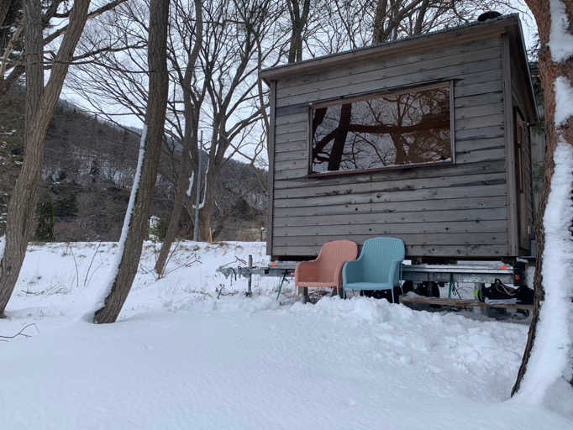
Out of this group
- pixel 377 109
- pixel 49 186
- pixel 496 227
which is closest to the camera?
pixel 496 227

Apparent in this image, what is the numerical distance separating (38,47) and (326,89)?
126 inches

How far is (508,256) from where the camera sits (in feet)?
15.1

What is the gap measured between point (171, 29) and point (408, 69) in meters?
10.4

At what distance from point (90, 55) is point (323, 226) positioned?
11.1 ft

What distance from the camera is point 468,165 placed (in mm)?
4889

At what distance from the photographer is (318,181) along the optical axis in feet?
19.1

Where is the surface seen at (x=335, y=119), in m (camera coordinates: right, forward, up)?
(0.63, 5.90, 1.23)

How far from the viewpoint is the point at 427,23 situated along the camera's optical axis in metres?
10.8

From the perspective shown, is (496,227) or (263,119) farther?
(263,119)

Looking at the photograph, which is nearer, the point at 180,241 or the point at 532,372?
the point at 532,372

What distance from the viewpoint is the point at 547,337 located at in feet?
6.97

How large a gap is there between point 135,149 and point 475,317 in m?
15.6

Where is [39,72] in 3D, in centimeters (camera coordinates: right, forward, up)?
(-237, 449, 137)

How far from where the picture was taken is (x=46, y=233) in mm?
15983

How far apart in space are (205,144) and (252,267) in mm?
13485

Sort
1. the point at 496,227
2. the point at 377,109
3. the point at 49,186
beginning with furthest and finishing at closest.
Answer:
1. the point at 49,186
2. the point at 377,109
3. the point at 496,227

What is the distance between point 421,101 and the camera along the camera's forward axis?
531cm

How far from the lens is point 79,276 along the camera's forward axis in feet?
30.1

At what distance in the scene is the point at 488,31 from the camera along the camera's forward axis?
4777mm

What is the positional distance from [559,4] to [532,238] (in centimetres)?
482

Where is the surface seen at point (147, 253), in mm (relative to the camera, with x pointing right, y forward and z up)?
(-3520, 11873, -965)

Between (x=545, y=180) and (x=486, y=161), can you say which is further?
(x=486, y=161)
